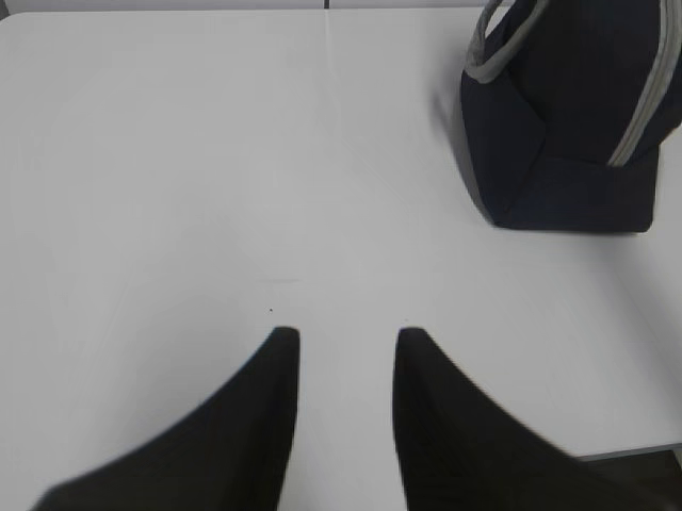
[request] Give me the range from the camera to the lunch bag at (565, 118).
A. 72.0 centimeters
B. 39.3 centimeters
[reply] B. 39.3 centimeters
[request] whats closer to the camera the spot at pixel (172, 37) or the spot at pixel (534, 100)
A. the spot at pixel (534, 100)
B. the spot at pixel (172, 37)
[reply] A. the spot at pixel (534, 100)
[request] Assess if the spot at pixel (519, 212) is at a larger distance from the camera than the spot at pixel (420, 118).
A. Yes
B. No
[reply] B. No
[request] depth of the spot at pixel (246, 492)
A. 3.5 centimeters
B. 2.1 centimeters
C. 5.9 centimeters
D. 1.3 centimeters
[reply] C. 5.9 centimeters
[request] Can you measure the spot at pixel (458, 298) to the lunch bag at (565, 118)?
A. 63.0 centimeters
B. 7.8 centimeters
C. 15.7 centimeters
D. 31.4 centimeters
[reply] C. 15.7 centimeters
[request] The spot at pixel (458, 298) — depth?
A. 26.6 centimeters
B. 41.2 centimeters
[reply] B. 41.2 centimeters
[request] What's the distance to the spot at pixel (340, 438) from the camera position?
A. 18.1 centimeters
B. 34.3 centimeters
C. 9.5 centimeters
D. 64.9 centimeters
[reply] B. 34.3 centimeters
